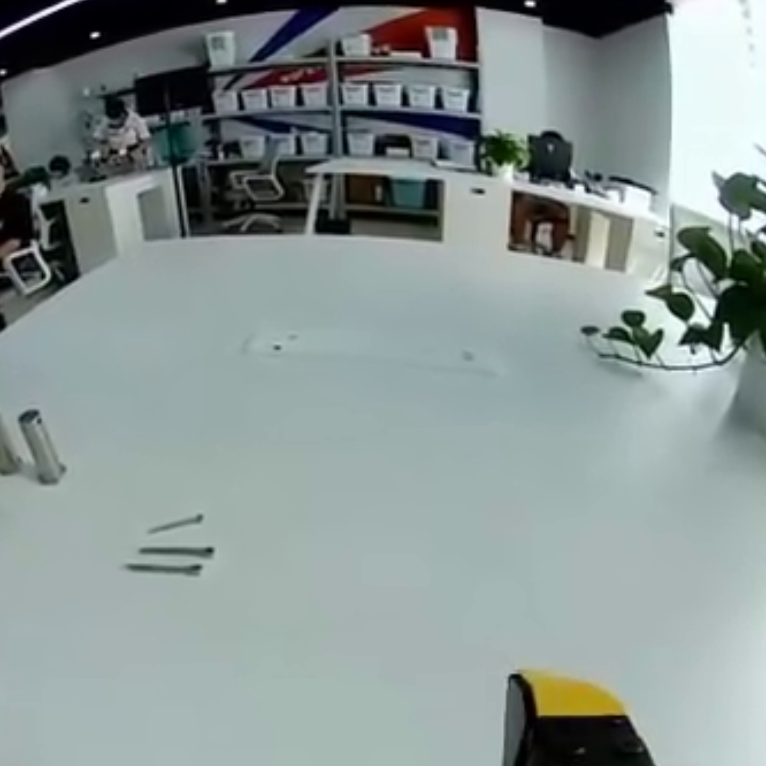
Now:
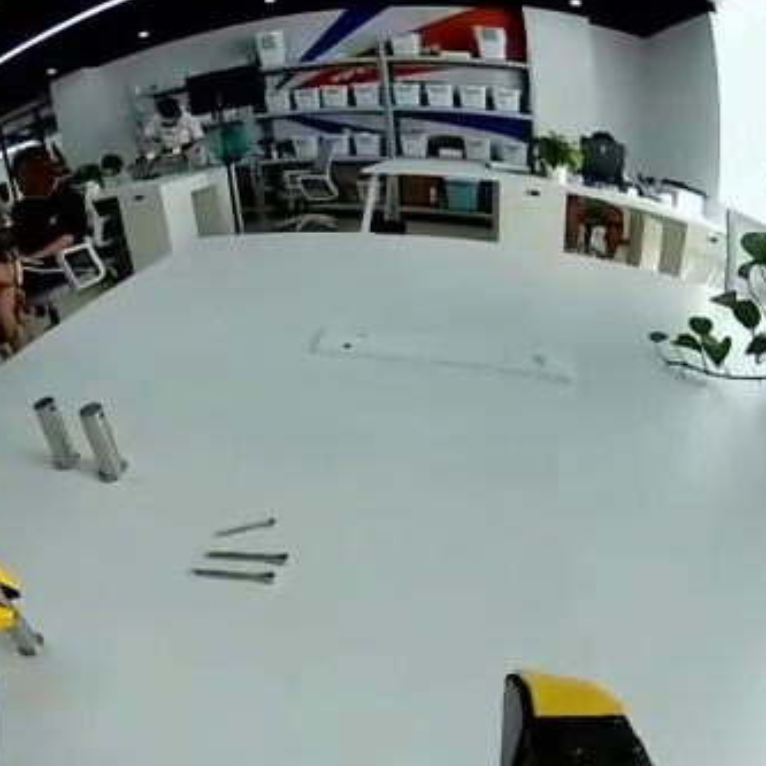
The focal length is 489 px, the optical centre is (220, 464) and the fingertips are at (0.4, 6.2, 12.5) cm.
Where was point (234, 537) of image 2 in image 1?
[165, 533]
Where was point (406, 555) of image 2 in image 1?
[329, 547]
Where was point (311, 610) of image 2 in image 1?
[238, 601]
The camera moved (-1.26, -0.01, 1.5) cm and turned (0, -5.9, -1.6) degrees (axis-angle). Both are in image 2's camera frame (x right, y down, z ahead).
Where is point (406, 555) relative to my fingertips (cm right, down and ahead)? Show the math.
Same point in image 1: (329, 547)
Lens distortion: too large to triangulate
Estimated depth ≈ 28.6 cm
Right of the camera ≈ 11.5 cm
Down from the camera ≈ 5.7 cm
Offset = (right, down, depth) - fingertips = (11.5, 5.7, 28.6) - (0.4, 6.2, 12.5) = (11.1, -0.5, 16.1) cm
Would closing now pinch that exact spot? no
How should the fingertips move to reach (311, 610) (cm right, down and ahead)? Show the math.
Same point in image 1: (238, 601)
Lens distortion: too large to triangulate
Estimated depth ≈ 26.8 cm
Right of the camera ≈ 5.2 cm
Down from the camera ≈ 8.4 cm
Offset = (right, down, depth) - fingertips = (5.2, 8.4, 26.8) - (0.4, 6.2, 12.5) = (4.8, 2.2, 14.3) cm
Would closing now pinch that exact spot? no
